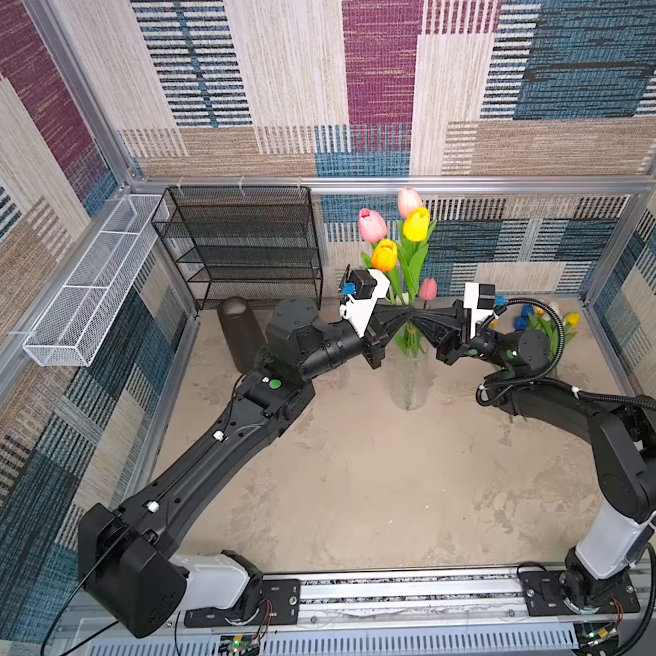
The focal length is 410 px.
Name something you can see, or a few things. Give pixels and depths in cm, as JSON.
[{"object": "black wire shelf rack", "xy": [257, 245], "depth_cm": 113.0}, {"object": "white wire mesh basket", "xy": [68, 329], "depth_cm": 71.4}, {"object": "aluminium frame crossbar", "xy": [639, 185], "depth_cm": 99.2}]
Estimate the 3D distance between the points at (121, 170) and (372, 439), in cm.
81.9
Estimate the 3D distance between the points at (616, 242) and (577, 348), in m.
0.30
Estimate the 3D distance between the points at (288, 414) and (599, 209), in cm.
97.3
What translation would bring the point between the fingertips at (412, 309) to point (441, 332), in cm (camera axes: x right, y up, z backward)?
5.5, -3.4, -5.4
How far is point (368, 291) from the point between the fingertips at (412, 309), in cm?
12.5
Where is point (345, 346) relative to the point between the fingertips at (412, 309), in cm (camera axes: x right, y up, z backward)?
-10.0, -5.7, 6.2
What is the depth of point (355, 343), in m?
0.59
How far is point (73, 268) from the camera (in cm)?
74.8
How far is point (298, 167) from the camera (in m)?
0.96
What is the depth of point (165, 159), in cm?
92.3
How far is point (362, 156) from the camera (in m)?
0.94
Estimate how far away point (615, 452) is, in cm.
48.9
